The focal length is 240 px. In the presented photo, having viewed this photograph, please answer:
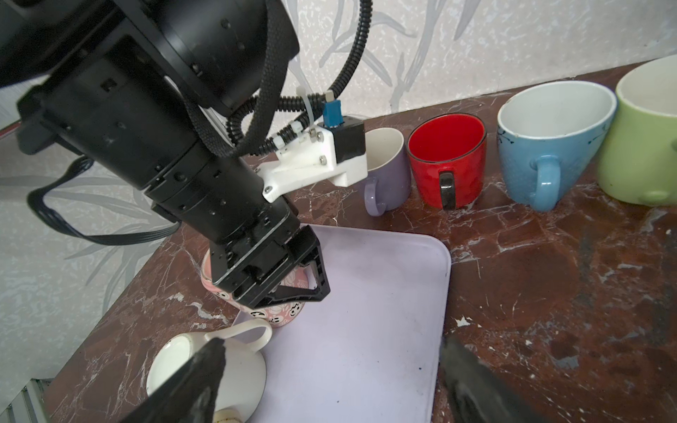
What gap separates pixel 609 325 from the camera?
0.646ft

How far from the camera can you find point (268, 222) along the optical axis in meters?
0.155

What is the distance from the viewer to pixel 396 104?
54.9 centimetres

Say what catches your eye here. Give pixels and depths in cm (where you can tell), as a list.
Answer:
- pink ghost-print mug [278, 318]: 31.5 cm
- white mug [227, 370]

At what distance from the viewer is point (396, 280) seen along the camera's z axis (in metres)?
0.293

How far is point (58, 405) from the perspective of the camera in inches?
16.67

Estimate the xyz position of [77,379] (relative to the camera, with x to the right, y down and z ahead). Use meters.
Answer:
(-0.473, 0.291, 0.446)

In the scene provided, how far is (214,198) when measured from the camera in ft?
0.483

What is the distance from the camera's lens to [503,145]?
0.796 ft

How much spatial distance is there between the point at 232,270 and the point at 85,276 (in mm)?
689

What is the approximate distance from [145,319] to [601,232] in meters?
0.693

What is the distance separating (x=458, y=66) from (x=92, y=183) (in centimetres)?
85.6

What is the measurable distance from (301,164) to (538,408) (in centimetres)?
25.7

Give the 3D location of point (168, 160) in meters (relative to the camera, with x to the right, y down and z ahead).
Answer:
(-0.088, -0.027, 0.131)

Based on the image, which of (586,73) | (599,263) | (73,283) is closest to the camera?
(599,263)

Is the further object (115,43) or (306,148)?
(306,148)

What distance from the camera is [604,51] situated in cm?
36.8

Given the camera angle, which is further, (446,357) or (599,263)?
(599,263)
